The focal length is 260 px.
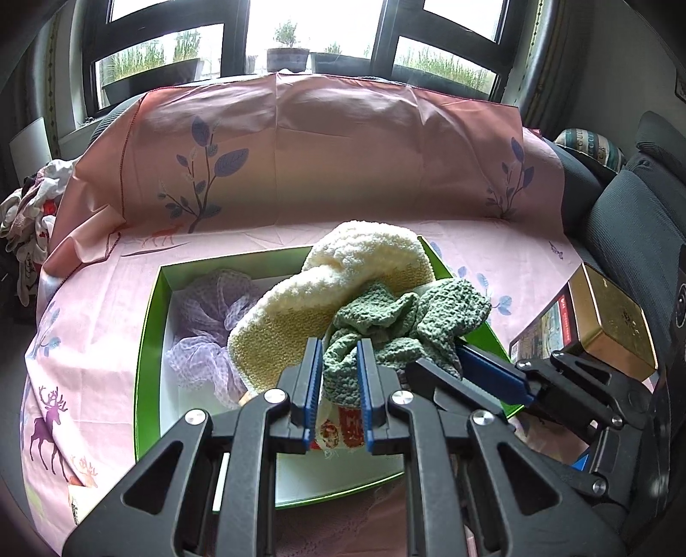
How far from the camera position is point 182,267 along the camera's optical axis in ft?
0.681

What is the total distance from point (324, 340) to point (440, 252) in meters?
0.274

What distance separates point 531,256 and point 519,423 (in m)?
0.335

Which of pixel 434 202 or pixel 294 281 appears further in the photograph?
pixel 434 202

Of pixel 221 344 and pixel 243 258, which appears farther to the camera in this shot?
pixel 243 258

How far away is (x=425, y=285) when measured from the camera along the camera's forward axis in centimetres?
15.0

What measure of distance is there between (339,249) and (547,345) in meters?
0.212

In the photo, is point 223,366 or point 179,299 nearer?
point 223,366

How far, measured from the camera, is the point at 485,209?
1.535 feet

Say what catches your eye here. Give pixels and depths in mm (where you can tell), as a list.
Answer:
- lilac mesh puff (206,317)
- open green box (148,343): 155 mm
- pink printed sheet (343,163): 381 mm
- gold tin (609,317)
- green knitted cloth (403,326): 135 mm

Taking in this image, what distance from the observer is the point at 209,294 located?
0.710 feet

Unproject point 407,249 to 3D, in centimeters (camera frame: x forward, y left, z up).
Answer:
(15.1, -3.7, 1.8)

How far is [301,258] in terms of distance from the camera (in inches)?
9.55

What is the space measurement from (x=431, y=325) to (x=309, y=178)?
1.084 feet

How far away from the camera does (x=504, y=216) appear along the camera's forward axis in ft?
1.597

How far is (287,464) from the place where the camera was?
6.46 inches

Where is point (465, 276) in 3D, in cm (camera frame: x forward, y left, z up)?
(34.1, -17.0, 0.6)

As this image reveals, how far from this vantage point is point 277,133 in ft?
1.097
